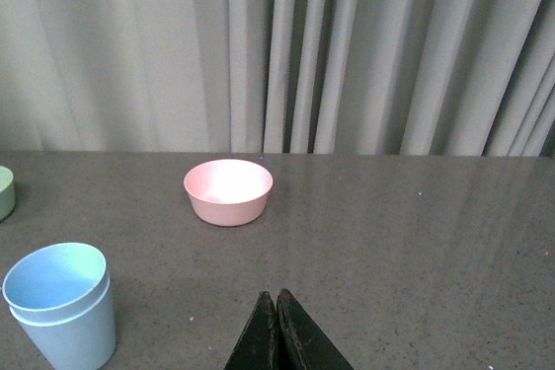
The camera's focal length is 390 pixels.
Question: longest dimension the cup at 56,289
In cm, please.
Answer: 11.4

Question: Estimate how far from the lens the cup at 56,289 is. In cm, please.
Answer: 34.9

Question: How far does the cup at 56,289 sit from the bowl at 227,188? In cm, please.
Answer: 30.2

Question: From where this photo was taken, how far away is the bowl at 227,188? In cm, please.
Answer: 59.3

